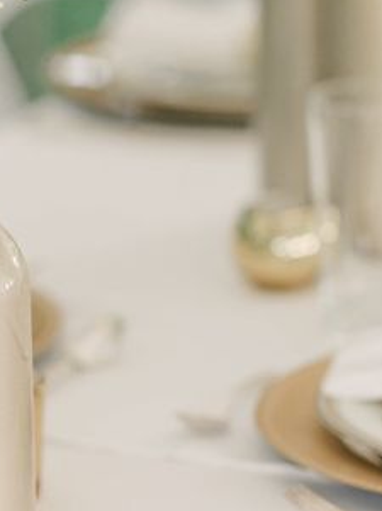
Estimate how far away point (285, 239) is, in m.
2.512
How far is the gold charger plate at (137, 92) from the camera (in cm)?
312.2
